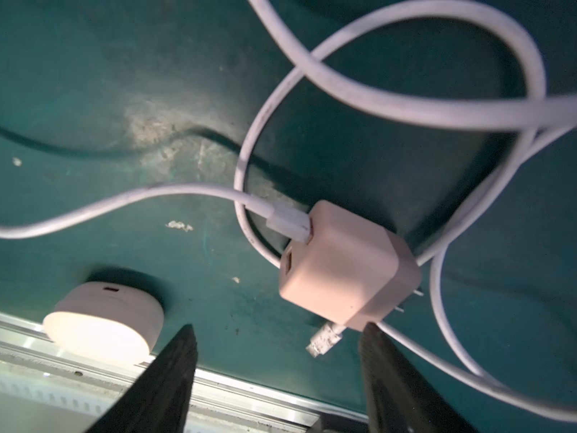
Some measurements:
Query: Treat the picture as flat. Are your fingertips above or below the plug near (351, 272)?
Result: Below
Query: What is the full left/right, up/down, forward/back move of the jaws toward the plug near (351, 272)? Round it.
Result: Right by 1 in; up by 1 in; forward by 0 in
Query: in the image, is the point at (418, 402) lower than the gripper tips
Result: Yes
